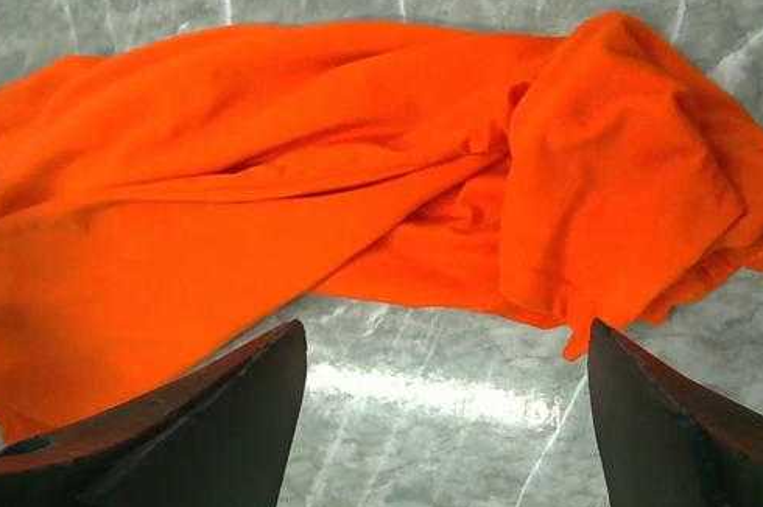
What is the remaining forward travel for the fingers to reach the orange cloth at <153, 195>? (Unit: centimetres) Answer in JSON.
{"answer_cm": 15.6}
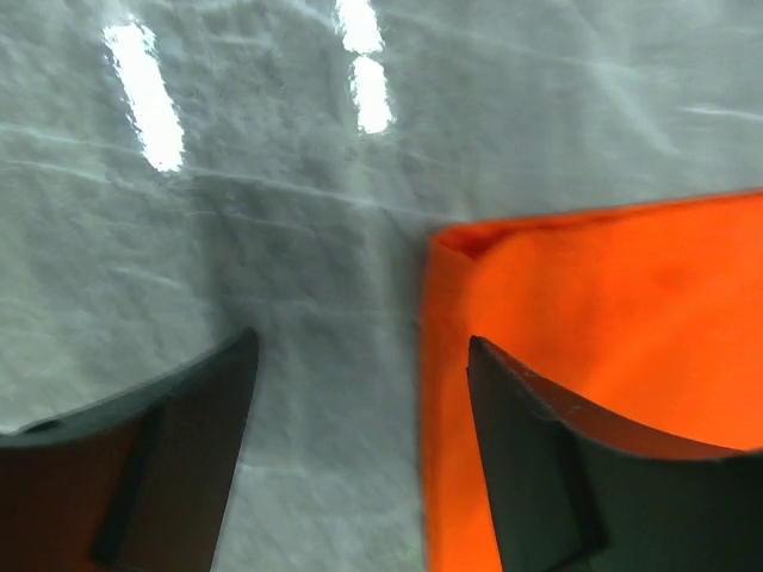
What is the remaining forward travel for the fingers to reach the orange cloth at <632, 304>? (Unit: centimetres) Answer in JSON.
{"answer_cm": 2.3}
